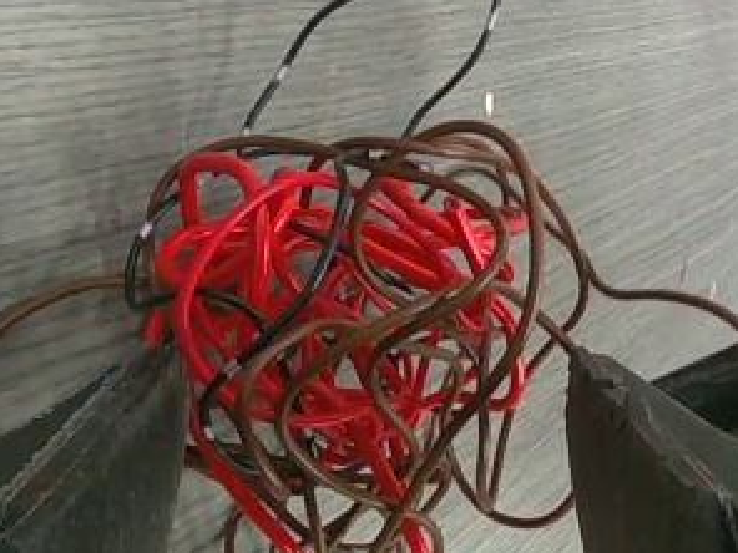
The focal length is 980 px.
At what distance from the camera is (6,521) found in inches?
3.28

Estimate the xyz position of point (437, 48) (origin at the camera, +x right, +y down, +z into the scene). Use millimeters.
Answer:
(16, -54, 230)

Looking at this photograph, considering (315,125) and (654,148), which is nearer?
(315,125)

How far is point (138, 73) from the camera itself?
0.16 metres

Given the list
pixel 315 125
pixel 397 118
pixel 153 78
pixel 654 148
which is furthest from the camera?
pixel 654 148

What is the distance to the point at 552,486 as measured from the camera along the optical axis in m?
0.29

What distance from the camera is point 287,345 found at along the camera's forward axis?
13.9 cm

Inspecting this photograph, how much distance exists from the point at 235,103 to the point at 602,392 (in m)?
0.09

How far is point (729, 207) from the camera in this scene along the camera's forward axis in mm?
402

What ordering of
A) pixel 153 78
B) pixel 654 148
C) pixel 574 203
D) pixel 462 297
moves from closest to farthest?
pixel 462 297
pixel 153 78
pixel 574 203
pixel 654 148

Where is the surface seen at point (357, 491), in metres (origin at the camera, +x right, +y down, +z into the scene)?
(-0.002, 0.032, 0.146)

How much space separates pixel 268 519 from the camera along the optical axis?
0.500 feet

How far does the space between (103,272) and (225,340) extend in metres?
0.03

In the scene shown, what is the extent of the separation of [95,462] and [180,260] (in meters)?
0.06

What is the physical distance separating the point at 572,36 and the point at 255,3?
0.13 metres

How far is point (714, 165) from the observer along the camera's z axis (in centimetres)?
38.5

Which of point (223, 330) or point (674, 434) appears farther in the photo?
point (223, 330)

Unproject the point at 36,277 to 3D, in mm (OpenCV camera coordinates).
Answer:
(-51, 0, 151)

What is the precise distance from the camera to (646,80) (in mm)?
326

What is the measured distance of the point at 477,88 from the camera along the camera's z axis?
24.5 centimetres

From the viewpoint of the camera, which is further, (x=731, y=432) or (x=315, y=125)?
(x=315, y=125)

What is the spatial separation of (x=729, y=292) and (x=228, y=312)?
1.028 feet
